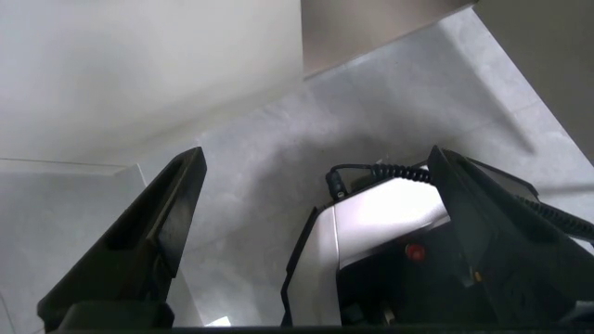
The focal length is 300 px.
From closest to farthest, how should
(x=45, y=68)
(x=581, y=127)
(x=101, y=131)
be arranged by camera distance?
(x=45, y=68)
(x=101, y=131)
(x=581, y=127)

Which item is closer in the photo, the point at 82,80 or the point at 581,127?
the point at 82,80

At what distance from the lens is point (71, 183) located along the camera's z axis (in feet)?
1.642

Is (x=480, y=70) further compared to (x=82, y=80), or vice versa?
(x=480, y=70)

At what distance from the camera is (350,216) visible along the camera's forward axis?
467 millimetres

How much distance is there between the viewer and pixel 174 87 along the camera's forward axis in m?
0.389

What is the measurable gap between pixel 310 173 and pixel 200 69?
0.394 m

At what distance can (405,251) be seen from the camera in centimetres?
46.5

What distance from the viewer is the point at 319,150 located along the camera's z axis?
712 mm

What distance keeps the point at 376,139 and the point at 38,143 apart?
61.4 centimetres

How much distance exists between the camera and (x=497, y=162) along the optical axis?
698 mm

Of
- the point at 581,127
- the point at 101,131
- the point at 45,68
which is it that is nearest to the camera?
the point at 45,68

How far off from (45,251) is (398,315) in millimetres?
529

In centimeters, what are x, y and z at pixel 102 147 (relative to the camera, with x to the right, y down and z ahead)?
(-31.0, -3.6, 47.7)

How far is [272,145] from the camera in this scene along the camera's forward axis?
0.711m

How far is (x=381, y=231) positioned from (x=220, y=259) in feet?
1.362

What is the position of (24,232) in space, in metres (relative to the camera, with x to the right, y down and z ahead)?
(-0.357, 0.082, 0.390)

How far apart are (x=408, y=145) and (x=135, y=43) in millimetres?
602

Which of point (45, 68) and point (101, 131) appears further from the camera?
point (101, 131)

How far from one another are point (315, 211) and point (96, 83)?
0.344 meters

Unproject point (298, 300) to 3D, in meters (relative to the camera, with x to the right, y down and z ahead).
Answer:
(0.003, 0.208, 0.481)

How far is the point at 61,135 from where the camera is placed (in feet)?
1.245

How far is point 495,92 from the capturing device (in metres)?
0.703
